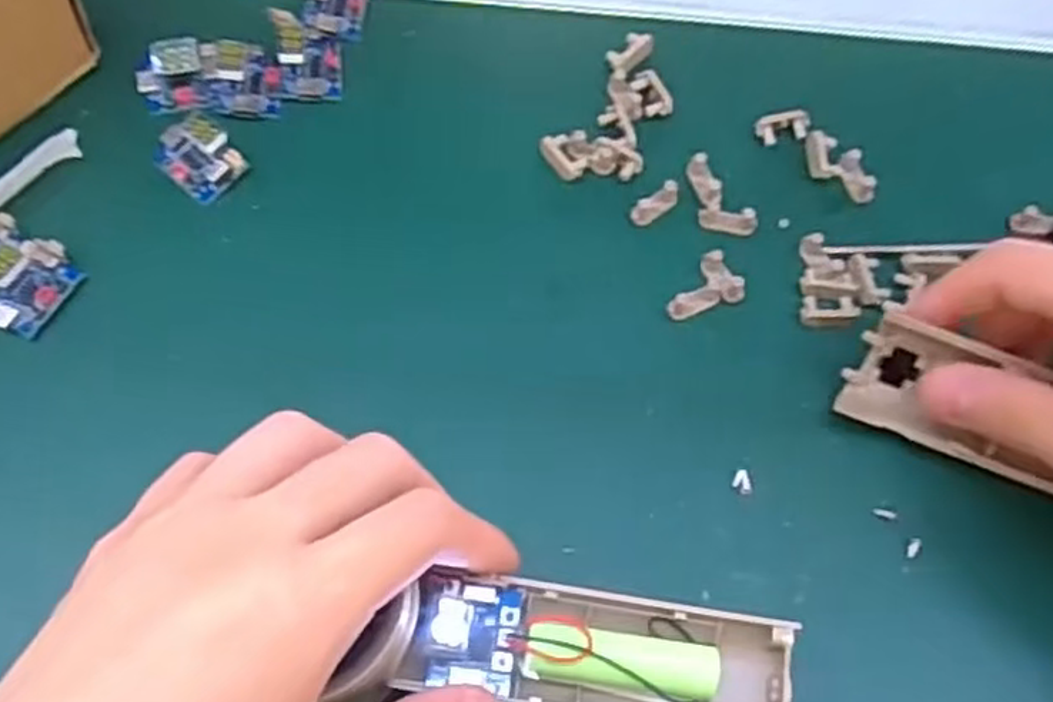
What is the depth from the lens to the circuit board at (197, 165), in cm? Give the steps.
Edge pixels: (168, 125), (229, 190)
True span across the line of sight ≈ 3.1 cm
Span in the image = √((229 - 168)² + (190 - 125)²) = 89 px
Focal length ≈ 920 px
Depth = focal length × true span / span in the image = 920 × 3.1 / 89 = 32.0 cm
